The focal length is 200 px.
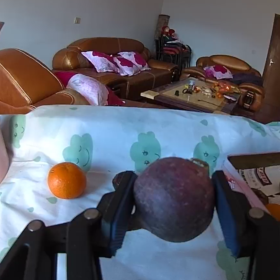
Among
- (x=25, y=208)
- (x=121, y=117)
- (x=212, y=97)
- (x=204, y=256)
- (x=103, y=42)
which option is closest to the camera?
(x=204, y=256)

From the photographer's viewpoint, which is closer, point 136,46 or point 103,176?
point 103,176

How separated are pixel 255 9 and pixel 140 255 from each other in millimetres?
4737

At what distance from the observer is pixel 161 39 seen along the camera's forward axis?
151.36 inches

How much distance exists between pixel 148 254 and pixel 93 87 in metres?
1.22

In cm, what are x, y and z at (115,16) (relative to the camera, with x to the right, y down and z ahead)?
(-49.5, -208.9, 290.7)

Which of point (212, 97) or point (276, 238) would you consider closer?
point (276, 238)

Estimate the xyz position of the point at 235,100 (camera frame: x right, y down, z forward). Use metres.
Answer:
(1.013, -0.419, 1.905)

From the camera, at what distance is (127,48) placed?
3072mm

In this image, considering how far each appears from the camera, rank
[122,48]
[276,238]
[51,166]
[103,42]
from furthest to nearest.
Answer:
[122,48], [103,42], [51,166], [276,238]

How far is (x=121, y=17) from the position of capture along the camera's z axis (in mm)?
3020

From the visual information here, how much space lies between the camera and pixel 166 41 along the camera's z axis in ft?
12.55

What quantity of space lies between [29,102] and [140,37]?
3.47m

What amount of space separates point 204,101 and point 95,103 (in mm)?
1011

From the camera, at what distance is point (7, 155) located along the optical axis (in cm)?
25.6

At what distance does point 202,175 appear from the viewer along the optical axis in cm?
9.8

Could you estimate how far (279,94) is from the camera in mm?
3515

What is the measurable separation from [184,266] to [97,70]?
7.430 ft

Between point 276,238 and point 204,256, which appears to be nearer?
point 276,238

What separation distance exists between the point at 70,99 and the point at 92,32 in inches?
87.48

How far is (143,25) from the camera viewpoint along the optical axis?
3633 millimetres

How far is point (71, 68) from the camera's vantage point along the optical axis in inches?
85.31

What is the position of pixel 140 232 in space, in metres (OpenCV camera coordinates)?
(-0.002, 0.096, 0.192)
